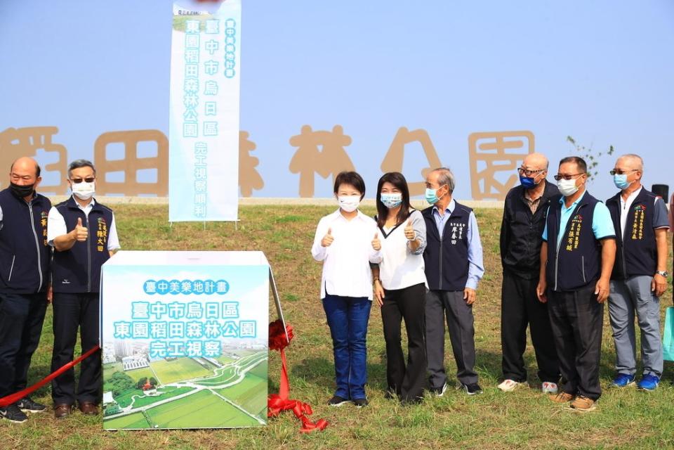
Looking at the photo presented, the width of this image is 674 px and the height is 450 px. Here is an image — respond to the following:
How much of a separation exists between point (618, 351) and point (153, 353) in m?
3.76

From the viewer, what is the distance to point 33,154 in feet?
50.2

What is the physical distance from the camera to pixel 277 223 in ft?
42.0

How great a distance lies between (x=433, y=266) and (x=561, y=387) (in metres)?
1.51

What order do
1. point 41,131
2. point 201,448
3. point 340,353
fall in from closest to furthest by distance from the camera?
point 201,448 → point 340,353 → point 41,131

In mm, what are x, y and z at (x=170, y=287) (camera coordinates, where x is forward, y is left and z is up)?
(4422, 1074, -407)

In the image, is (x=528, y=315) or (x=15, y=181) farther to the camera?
(x=528, y=315)

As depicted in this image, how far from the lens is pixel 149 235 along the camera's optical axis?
1189cm

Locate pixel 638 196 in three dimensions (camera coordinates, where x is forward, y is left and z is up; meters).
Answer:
(5.45, -2.40, 0.23)

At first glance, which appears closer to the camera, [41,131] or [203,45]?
[203,45]

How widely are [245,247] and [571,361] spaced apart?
285 inches

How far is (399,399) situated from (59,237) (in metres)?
2.69

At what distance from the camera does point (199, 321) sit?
4.45 meters

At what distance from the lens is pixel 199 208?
10.4 m

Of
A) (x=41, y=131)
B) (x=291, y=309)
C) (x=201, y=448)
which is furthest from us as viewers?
(x=41, y=131)

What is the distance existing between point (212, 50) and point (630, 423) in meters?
7.92

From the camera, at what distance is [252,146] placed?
49.0 feet

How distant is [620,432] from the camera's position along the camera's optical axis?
177 inches

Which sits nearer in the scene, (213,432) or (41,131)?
(213,432)

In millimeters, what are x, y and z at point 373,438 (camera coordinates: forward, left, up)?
(4375, -231, -1364)

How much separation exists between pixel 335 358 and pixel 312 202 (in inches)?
395

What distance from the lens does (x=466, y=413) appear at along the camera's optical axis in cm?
489

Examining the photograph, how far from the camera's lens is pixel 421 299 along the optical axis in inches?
197
